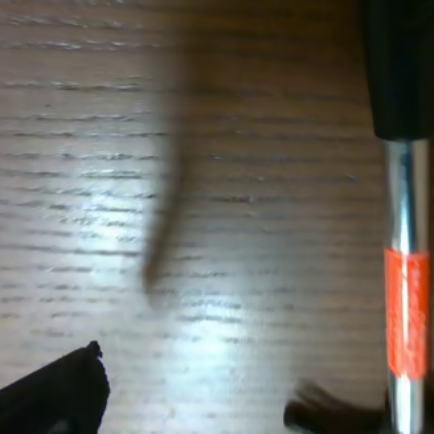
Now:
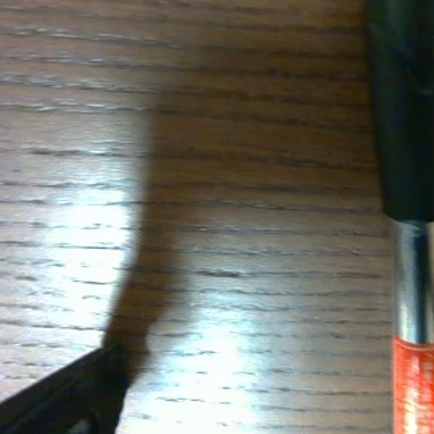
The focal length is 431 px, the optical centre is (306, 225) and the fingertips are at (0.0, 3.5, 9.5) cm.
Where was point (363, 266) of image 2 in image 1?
[359, 189]
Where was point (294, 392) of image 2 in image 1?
[298, 311]
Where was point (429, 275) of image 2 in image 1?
[415, 189]
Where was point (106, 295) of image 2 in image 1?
[130, 220]
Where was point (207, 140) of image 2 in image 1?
[220, 76]
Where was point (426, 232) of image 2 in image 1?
[412, 149]
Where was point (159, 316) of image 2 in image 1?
[177, 240]
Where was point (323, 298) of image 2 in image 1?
[324, 220]
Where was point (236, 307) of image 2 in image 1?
[245, 231]
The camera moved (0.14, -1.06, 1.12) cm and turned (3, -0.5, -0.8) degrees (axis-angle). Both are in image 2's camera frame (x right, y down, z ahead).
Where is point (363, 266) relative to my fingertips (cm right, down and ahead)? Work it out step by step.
Same point in image 1: (359, 189)
Lens distortion: small
Without the rotation = (359, 189) rotated by (-3, 0.5, 0.8) degrees = (363, 212)
Parallax in y = 212 − 266 = -54 px
Pixels from centre = 212 − 225 = -13 px
Depth = (focal length × move down − pixels from centre × move ahead) / parallax = (431 × (-1.06) − (-13) × 1.12) / (-54) = (-456.86 − (-14.56)) / (-54) = -442.3 / (-54) = 8.2 cm
Right of the camera = (x − centre x) × depth / focal length = (363 − 306) × 8.2 / 431 = 1.1 cm
Down from the camera = (y − centre y) × depth / focal length = (266 − 225) × 8.2 / 431 = 0.8 cm
Offset = (right, down, depth) − fingertips = (1.1, 0.8, 8.2) − (0.0, 3.5, 9.5) = (1.1, -2.7, -1.3) cm
Is that point where the fingertips would close? no
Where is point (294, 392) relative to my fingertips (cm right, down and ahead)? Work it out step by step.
Same point in image 1: (298, 311)
Lens distortion: small
Without the rotation = (298, 311) rotated by (-3, 0.5, 0.8) degrees = (300, 335)
Parallax in y = 335 − 392 = -57 px
Pixels from centre = 335 − 225 = 110 px
Depth = (focal length × move down − pixels from centre × move ahead) / parallax = (431 × (-1.06) − 110 × 1.12) / (-57) = (-456.86 − 123.2) / (-57) = -580.06 / (-57) = 10.2 cm
Right of the camera = (x − centre x) × depth / focal length = (294 − 306) × 10.2 / 431 = -0.3 cm
Down from the camera = (y − centre y) × depth / focal length = (392 − 225) × 10.2 / 431 = 4.0 cm
Offset = (right, down, depth) − fingertips = (-0.3, 4.0, 10.2) − (0.0, 3.5, 9.5) = (-0.3, 0.5, 0.7) cm
Is that point where the fingertips would close? yes
